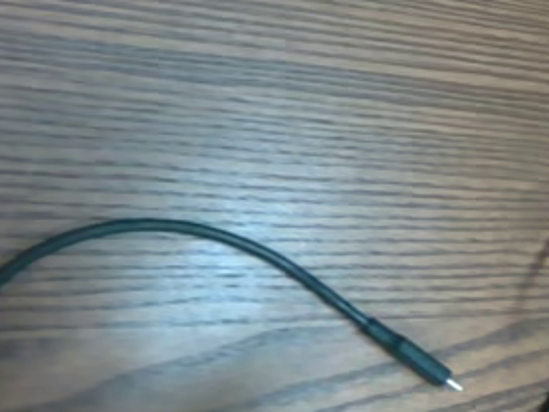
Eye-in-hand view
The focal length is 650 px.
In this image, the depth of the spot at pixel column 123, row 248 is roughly 21.1 cm.
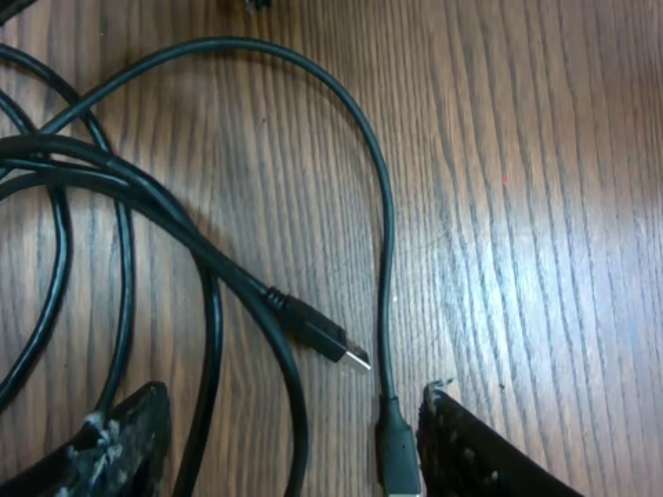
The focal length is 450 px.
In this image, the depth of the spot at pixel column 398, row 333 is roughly 18.8 cm.
